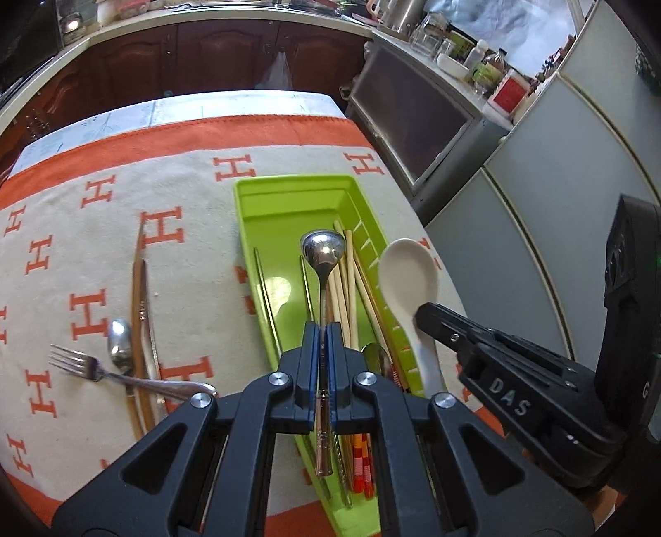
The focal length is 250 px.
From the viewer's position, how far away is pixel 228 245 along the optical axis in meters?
0.219

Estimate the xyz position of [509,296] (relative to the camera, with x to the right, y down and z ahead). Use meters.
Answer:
(0.426, 0.085, 0.465)

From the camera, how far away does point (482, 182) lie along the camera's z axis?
20.04 inches

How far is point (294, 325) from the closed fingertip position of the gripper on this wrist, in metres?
0.076

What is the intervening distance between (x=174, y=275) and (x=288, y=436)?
0.160 m

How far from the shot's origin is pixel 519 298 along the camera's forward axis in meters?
0.439

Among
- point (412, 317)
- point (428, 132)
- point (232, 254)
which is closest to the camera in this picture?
point (412, 317)

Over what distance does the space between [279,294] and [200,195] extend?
134 mm

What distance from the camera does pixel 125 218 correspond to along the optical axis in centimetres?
19.7

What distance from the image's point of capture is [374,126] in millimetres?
810

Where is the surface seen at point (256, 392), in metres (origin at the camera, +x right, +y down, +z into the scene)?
(-0.021, 0.042, 0.071)

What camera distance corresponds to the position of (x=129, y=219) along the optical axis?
19.8 centimetres

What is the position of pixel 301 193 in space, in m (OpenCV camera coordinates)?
(-0.022, -0.062, 0.236)

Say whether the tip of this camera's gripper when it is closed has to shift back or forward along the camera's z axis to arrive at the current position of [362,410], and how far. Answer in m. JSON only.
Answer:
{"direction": "back", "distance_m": 0.064}

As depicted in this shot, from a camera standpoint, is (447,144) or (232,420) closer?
(232,420)

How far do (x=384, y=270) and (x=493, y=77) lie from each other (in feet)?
2.776

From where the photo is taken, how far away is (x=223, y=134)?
0.287 meters

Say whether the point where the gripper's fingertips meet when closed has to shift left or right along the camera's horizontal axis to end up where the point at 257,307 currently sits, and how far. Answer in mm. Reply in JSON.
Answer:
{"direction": "left", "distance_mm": 41}

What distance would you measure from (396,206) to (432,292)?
0.551 ft

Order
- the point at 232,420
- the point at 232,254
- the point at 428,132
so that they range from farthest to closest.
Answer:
the point at 428,132
the point at 232,254
the point at 232,420

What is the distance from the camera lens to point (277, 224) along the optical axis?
24.1cm

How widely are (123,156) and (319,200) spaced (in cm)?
26.3

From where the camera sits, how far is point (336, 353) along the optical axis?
9.2cm

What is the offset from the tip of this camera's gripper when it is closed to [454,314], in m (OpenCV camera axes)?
(0.081, 0.000, 0.010)

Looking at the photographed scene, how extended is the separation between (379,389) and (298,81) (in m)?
1.089

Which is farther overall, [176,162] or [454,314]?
[176,162]
